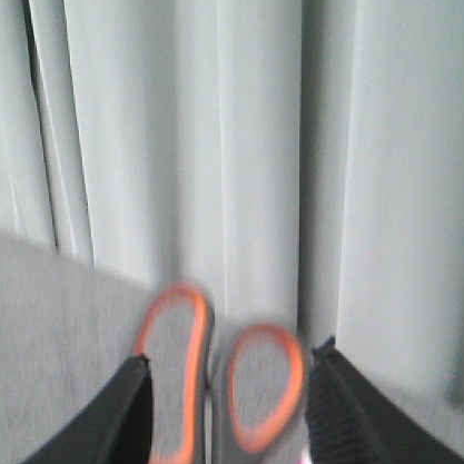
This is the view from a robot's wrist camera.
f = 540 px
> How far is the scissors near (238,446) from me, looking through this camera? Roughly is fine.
Around 0.20 metres.
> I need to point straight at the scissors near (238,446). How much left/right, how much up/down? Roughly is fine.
0.00 metres right and 0.07 metres down, then it's aligned.
